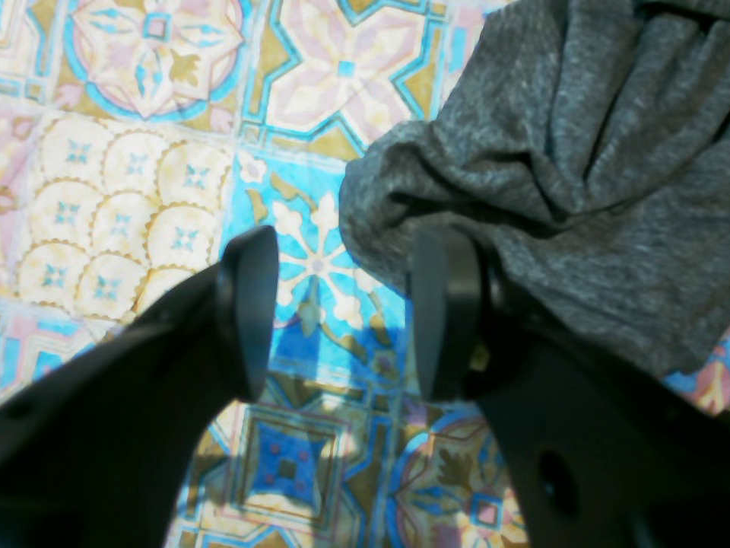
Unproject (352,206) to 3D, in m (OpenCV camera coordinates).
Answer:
(-0.005, -0.027, 0.166)

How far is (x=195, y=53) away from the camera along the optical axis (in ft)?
0.621

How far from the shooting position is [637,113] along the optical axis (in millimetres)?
172

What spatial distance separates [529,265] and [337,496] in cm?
13.2

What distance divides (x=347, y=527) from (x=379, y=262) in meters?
0.118

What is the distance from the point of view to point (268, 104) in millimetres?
190

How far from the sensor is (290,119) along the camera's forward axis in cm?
19.0

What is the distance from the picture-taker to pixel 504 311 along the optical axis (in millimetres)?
81

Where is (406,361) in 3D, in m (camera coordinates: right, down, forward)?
(0.018, 0.039, 0.185)

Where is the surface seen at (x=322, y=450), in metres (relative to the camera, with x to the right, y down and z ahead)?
(-0.019, 0.079, 0.183)

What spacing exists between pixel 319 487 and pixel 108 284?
131mm

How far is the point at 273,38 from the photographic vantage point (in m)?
0.190

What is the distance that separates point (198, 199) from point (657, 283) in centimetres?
20.4

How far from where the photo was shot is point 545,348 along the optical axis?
0.237ft

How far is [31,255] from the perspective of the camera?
184mm

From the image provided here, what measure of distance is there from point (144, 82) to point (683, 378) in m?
0.278

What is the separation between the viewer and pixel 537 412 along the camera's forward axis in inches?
2.97
